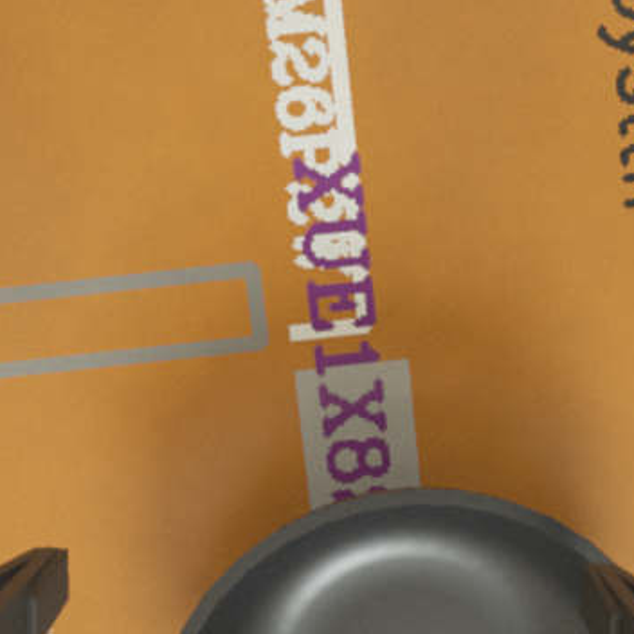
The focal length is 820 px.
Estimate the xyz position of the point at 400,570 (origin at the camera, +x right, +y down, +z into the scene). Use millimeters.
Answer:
(18, 54, 177)

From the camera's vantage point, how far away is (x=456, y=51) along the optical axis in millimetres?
161

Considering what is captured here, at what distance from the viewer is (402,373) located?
17.3 centimetres

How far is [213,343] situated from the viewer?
0.566 ft

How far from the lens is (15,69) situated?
163mm

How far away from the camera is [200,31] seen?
0.16 meters

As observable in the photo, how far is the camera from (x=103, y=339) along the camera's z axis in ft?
0.57

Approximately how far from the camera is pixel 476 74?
16.1cm

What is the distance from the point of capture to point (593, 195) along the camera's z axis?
166 millimetres

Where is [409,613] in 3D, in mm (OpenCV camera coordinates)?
(20, 64, 179)

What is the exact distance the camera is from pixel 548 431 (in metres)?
0.17

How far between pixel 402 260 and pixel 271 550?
0.205 ft

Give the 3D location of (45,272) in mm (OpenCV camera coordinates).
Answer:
(-56, -9, 170)
